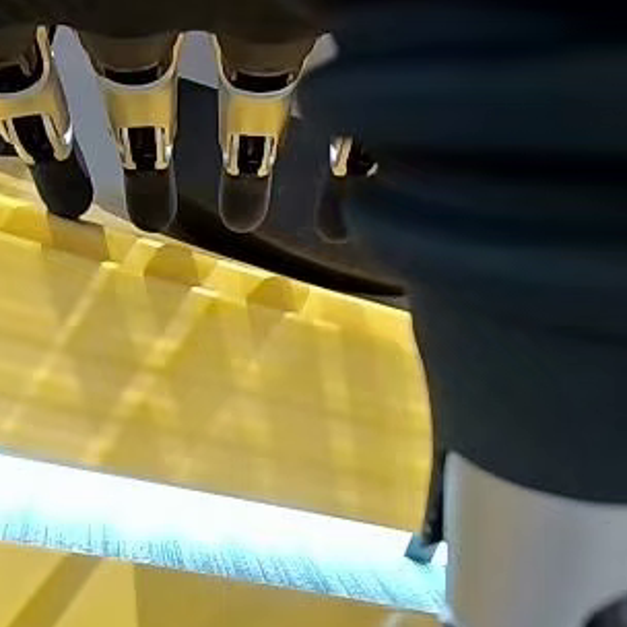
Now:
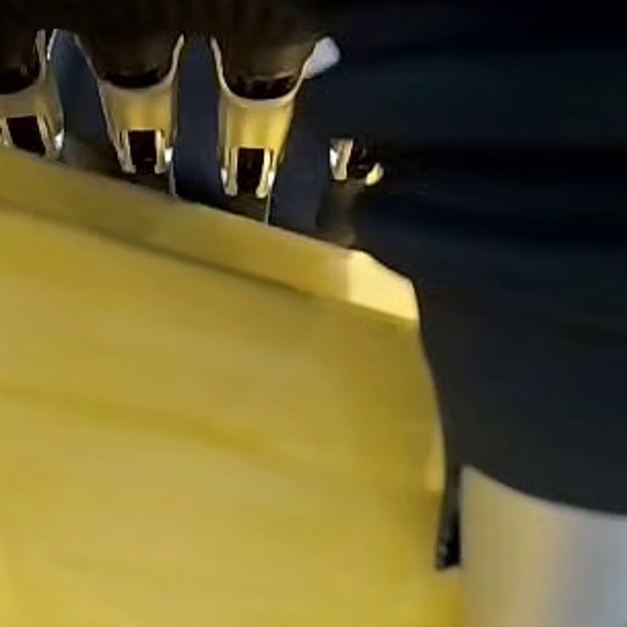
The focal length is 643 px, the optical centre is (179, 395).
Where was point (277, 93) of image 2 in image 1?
on the gripper
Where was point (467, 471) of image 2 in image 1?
on the gripper
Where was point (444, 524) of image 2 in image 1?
on the gripper
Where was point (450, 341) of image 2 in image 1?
on the gripper
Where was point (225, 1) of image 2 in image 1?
on the gripper
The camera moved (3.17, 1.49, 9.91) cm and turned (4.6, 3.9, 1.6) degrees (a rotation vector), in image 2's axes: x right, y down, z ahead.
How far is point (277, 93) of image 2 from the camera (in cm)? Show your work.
Same point in image 1: it moves with the camera, so can't triangulate
Estimated depth ≈ 12.8 cm
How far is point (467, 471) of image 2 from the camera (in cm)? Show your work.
Same point in image 1: it moves with the camera, so can't triangulate
Estimated depth ≈ 8.0 cm
